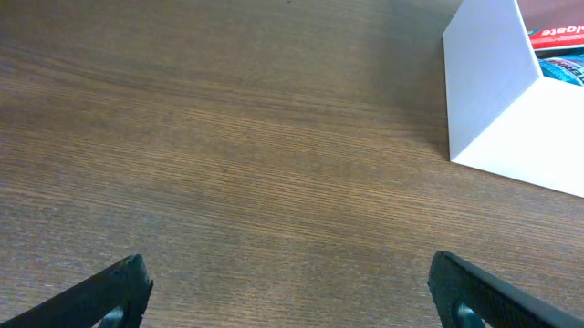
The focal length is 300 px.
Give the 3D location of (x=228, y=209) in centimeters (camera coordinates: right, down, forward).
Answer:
(-4.7, 3.1, 21.0)

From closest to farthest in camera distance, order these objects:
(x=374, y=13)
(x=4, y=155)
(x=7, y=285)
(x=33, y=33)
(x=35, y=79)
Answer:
1. (x=7, y=285)
2. (x=4, y=155)
3. (x=35, y=79)
4. (x=33, y=33)
5. (x=374, y=13)

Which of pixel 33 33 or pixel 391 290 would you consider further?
pixel 33 33

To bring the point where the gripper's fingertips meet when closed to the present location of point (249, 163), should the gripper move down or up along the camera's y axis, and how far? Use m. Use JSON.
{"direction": "up", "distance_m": 0.035}

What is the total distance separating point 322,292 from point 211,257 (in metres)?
0.075

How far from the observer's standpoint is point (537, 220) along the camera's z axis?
0.228 m

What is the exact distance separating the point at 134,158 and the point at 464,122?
264mm

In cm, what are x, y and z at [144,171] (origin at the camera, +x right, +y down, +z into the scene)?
(-11.1, 0.5, 21.8)

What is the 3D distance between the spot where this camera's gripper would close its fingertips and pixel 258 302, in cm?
10.1

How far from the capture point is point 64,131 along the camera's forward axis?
0.752 feet

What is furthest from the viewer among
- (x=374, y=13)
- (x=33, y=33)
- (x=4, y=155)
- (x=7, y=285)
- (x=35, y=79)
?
(x=374, y=13)

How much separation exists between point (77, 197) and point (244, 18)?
24.4 centimetres

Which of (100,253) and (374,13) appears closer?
(100,253)

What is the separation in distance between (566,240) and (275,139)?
0.235m

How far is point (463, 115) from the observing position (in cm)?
24.7

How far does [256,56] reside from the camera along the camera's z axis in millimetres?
298

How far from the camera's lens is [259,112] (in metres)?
0.259

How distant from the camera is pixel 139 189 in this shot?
0.691 feet

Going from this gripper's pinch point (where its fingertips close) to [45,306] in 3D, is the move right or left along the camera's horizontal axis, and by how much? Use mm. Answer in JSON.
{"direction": "left", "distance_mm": 52}

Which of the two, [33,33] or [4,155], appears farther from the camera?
[33,33]

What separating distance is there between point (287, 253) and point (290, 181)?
0.180ft

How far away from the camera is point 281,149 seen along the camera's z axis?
0.790ft

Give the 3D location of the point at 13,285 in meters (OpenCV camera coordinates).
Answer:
(-0.165, 0.071, 0.172)

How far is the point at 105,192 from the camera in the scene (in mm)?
207

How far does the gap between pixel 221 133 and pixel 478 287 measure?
0.209 m

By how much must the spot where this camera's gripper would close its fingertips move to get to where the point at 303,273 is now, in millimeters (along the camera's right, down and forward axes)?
(7, 37, 96)

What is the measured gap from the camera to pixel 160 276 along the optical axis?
182 mm
